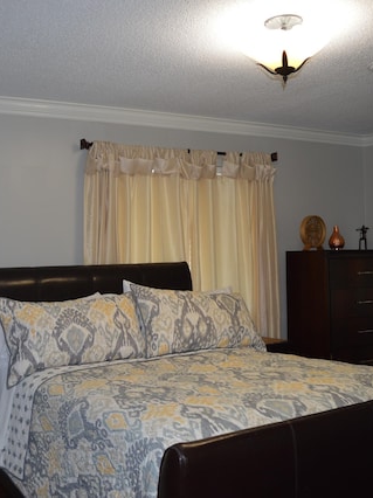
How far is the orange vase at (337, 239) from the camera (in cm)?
498.4
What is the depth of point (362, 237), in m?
5.48
